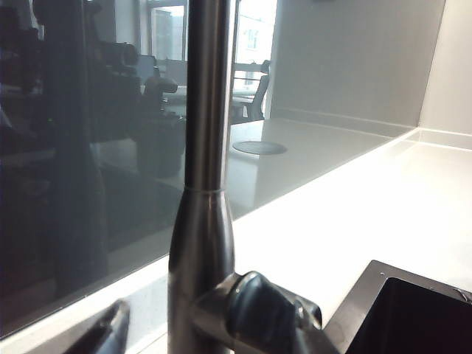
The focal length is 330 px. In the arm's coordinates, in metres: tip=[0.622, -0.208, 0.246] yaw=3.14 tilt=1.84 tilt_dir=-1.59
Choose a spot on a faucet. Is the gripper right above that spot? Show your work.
Faucet: pixel (276, 324)
Where the gripper would land: below the image
Gap right in the image ≈ 0.021 m
Gap up in the image ≈ 0.017 m
Image right, in the arm's axes = (cos(yaw), sin(yaw)) = (cos(3.14), sin(3.14)) = (-1.000, 0.002)
Image up, in the arm's axes = (-sin(yaw), cos(yaw)) = (-0.002, -1.000)
Move = gap right * image right + gap up * image up = 0.021 * (-1.000, 0.002) + 0.017 * (-0.002, -1.000) = (-0.021, -0.017) m
Goal = tip + move = (0.622, -0.208) + (-0.021, -0.017) = (0.601, -0.225) m
Distance to move = sqrt((-0.021)^2 + (-0.017)^2) = 0.027 m
Lined up (within 0.02 m)? 0.027 >= 0.02, so no
